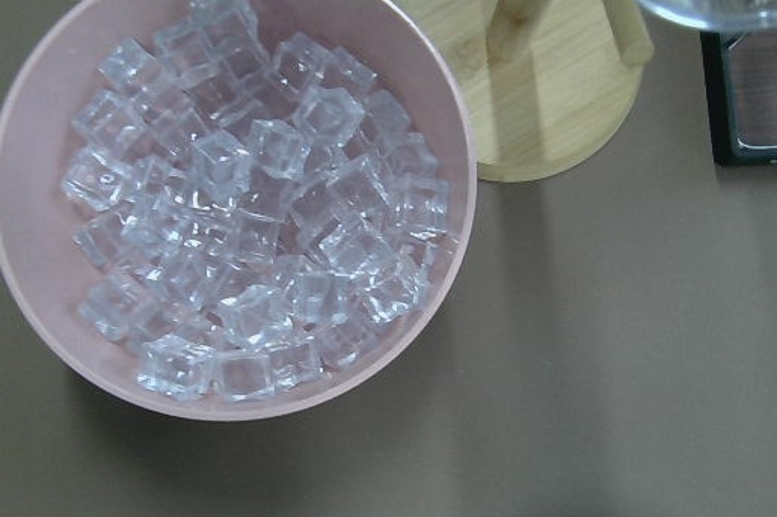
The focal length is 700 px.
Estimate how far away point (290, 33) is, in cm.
33.6
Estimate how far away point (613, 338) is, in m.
0.380
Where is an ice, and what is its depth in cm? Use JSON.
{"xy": [175, 365], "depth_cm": 29.8}
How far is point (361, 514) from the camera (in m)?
0.369
